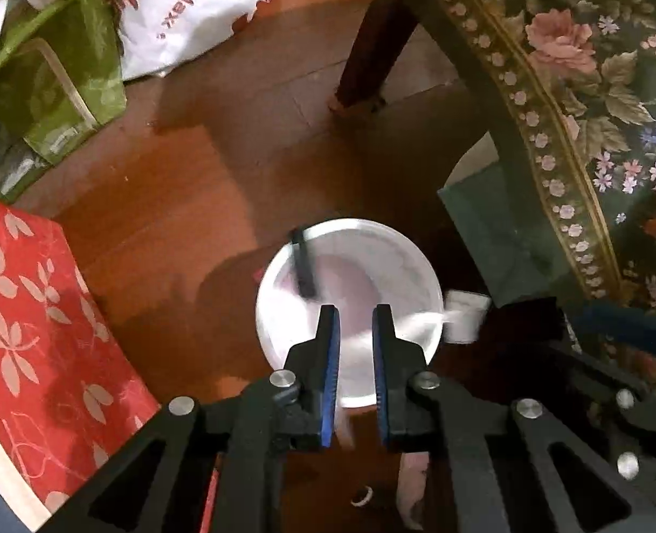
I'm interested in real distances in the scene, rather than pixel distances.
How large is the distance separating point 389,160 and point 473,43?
34.8cm

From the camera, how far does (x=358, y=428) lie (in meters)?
0.50

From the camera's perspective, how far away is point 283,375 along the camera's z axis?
0.08 metres

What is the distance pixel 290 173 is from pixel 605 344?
486mm

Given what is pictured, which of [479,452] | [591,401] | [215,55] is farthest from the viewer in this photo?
[215,55]

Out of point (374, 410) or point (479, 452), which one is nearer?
point (479, 452)

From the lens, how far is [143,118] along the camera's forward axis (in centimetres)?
47.5

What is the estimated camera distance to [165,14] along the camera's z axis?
37.5 cm

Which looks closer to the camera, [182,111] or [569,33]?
[569,33]

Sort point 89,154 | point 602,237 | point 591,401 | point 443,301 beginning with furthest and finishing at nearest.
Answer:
1. point 89,154
2. point 443,301
3. point 602,237
4. point 591,401

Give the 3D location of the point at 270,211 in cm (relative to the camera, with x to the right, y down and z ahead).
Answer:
(-9.0, -8.4, 50.3)

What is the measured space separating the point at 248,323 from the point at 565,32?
1.657 feet

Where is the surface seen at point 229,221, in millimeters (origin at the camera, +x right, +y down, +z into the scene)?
(-152, -67, 492)

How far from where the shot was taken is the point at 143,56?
0.43 meters

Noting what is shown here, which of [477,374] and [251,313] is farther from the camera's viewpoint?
[477,374]

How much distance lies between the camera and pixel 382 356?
3.58 inches

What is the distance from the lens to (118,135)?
0.47m

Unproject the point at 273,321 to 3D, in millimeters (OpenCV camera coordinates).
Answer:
(-54, 54, 321)

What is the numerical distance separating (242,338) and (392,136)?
1.386 feet

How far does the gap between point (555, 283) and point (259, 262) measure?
397mm

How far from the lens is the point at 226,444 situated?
0.07 m

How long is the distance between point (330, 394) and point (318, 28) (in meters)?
0.69

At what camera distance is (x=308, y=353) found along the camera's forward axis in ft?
0.31
